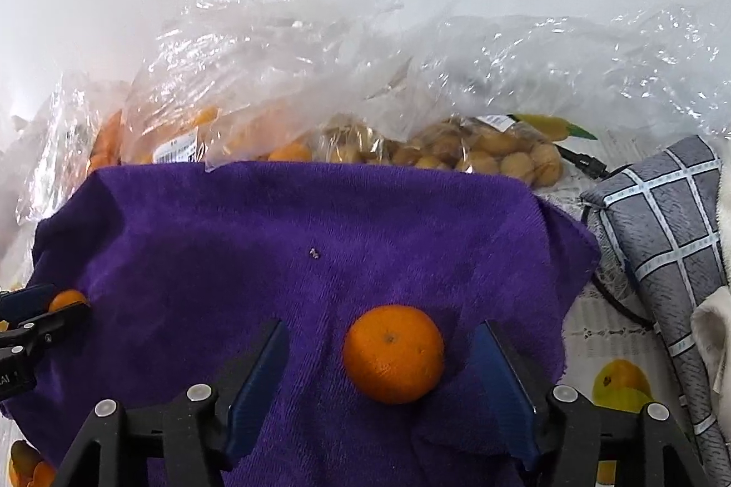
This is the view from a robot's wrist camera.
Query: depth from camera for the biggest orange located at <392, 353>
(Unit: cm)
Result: 12
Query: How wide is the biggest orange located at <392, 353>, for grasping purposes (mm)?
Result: 39
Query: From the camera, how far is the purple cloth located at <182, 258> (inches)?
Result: 7
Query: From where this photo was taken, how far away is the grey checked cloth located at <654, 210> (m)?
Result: 0.14
